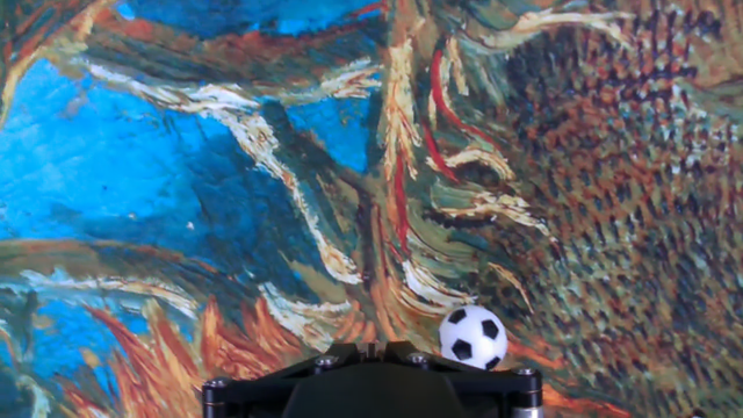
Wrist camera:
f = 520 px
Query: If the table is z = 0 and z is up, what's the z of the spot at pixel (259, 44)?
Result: 0.000 m.
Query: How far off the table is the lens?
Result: 0.283 m.
